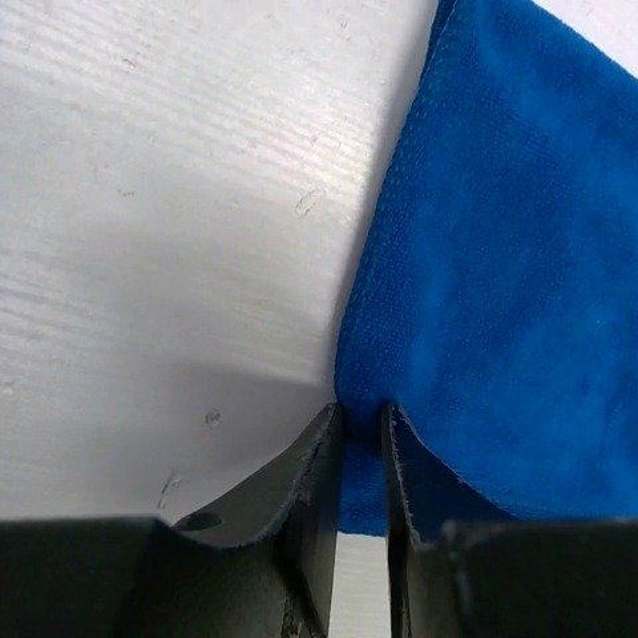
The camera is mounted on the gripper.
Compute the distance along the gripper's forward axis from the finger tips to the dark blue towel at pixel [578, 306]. Estimated 3.6 cm.
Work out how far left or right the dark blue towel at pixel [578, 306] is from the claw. 7.0 cm to the right to line up with the dark blue towel at pixel [578, 306].
